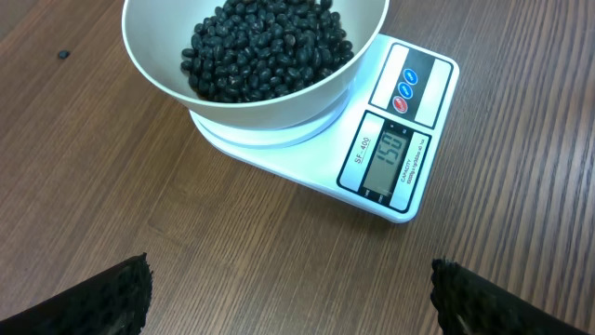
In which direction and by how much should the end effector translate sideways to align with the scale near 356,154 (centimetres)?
right: 4.5
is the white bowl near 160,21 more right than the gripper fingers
no
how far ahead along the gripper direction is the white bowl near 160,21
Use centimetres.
17.0
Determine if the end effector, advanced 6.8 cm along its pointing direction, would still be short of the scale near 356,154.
yes
